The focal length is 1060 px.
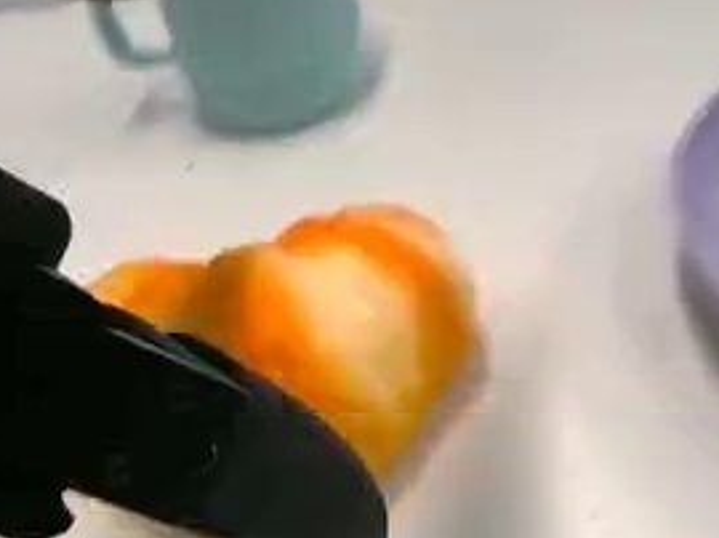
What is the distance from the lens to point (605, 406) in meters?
0.246

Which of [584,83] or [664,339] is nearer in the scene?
[664,339]

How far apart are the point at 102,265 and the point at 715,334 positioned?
0.180m

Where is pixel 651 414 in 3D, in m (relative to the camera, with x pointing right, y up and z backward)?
(0.063, -0.031, -0.242)

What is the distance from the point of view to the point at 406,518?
233 millimetres

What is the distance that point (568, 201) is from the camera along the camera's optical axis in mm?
310

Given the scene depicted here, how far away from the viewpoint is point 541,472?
0.770 ft

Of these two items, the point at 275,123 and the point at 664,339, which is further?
the point at 275,123

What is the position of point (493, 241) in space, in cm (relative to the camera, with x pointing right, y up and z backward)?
(3.7, 0.8, -30.1)

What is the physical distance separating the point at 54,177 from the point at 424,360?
205 mm

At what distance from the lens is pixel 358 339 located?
222 millimetres

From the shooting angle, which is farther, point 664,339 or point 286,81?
point 286,81

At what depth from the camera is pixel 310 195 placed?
13.27 inches

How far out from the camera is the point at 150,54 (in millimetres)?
442

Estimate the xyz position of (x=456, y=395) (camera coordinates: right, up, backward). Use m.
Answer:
(0.022, -0.030, -0.257)

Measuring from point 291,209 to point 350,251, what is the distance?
10.2cm

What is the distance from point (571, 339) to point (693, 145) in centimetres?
5.8

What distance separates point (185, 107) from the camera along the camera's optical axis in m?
0.407

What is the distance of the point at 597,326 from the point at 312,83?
147 mm

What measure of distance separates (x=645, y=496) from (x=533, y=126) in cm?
15.2

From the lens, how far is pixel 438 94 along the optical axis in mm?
375
